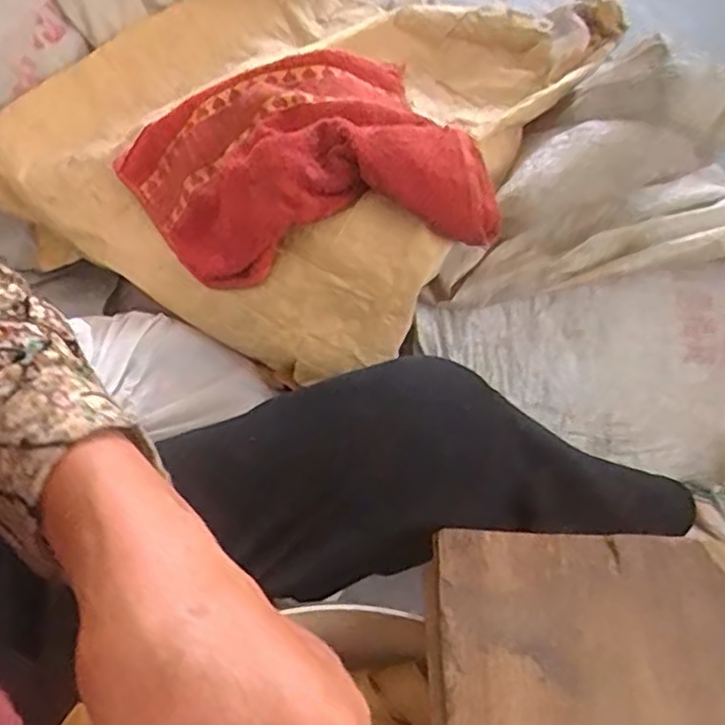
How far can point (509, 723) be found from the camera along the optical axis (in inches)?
12.72

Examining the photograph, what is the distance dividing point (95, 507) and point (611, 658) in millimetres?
263

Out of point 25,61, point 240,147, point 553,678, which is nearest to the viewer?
point 553,678

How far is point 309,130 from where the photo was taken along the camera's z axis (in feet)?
1.773

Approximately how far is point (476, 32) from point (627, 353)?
1.013 ft

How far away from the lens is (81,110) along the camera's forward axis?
0.736 meters

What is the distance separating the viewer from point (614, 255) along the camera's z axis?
577 millimetres

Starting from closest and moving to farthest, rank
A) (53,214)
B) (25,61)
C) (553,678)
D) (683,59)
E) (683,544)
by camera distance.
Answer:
(553,678) < (683,544) < (683,59) < (53,214) < (25,61)

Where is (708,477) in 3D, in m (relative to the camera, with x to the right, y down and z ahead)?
(0.313, 0.107, 0.672)

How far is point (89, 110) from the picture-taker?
73.5cm

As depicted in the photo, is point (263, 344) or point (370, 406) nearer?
point (370, 406)

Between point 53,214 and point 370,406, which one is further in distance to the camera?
point 53,214

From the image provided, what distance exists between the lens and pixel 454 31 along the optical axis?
0.646 metres

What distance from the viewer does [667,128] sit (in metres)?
0.547

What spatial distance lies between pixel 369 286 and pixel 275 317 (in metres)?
0.082

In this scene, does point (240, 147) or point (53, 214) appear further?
point (53, 214)

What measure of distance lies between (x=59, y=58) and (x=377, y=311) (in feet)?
1.653

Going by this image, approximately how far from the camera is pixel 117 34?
2.494 feet

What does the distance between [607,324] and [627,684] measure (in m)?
0.316

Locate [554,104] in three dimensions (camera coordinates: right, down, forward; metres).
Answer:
(0.146, -0.199, 0.570)

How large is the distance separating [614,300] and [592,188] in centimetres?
8.9

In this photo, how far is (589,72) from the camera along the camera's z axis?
591mm

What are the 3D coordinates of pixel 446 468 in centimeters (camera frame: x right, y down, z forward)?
(4.3, 5.6, 37.2)
